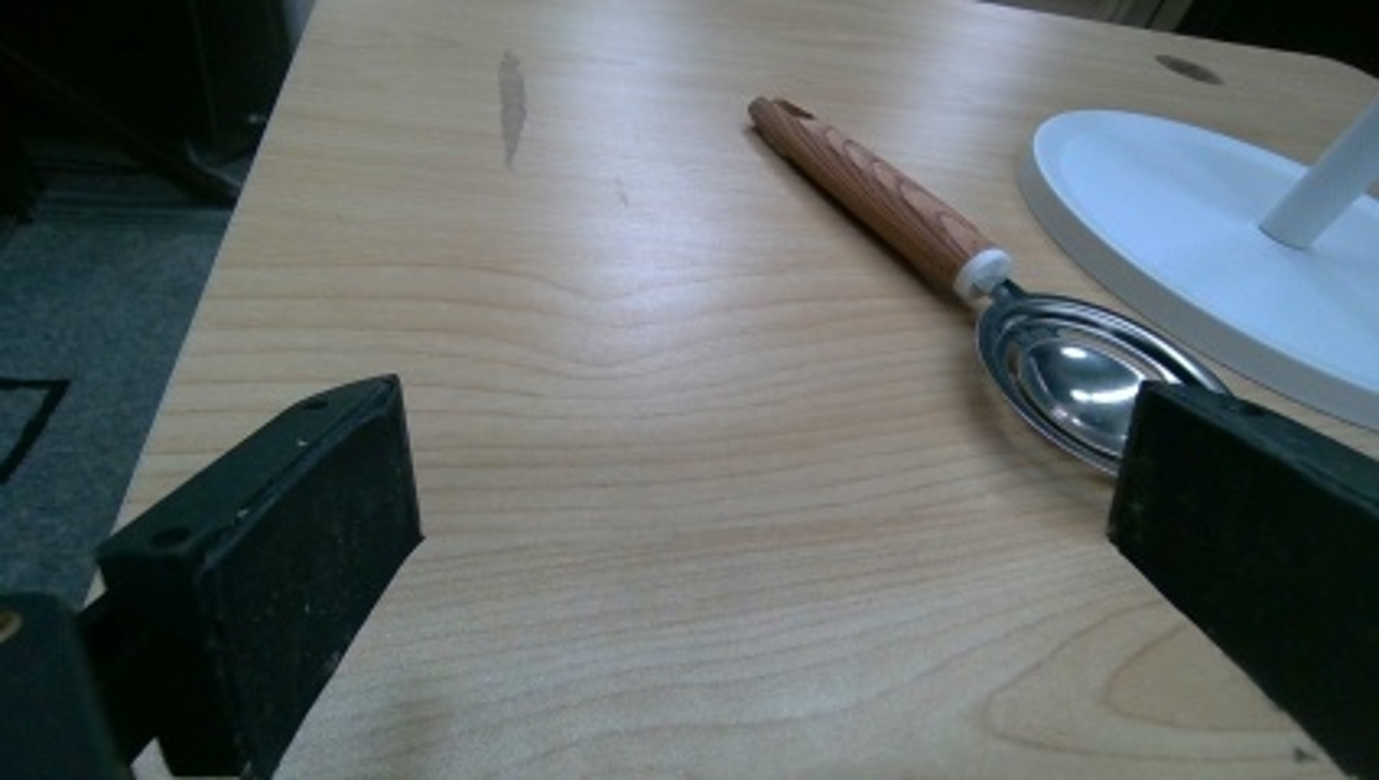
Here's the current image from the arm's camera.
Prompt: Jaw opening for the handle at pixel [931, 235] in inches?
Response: 0.8

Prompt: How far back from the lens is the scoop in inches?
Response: 7.5

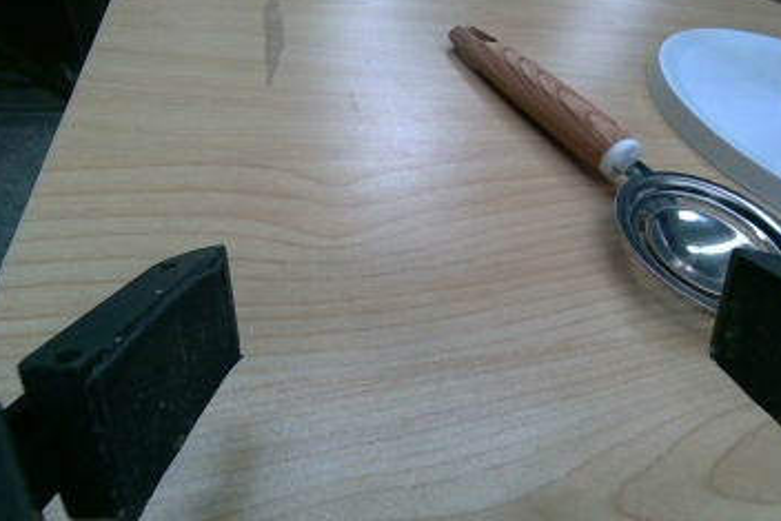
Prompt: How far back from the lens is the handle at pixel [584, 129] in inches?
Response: 7.7

